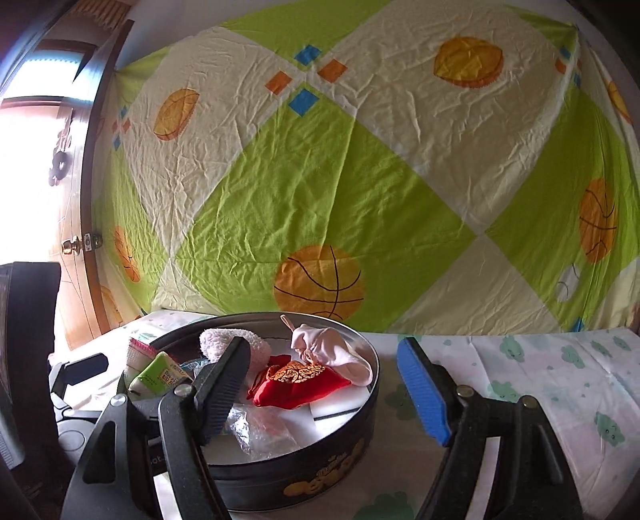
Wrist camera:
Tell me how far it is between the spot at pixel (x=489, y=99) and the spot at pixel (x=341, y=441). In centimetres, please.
Approximately 45.6 centimetres
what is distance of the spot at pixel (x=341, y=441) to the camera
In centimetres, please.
Approximately 13.4 centimetres
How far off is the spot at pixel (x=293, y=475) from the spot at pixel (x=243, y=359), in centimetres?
Approximately 8.8 centimetres
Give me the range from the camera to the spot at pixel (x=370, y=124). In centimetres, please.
Approximately 29.4 centimetres
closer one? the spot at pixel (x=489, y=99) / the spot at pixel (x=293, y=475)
The spot at pixel (x=293, y=475)
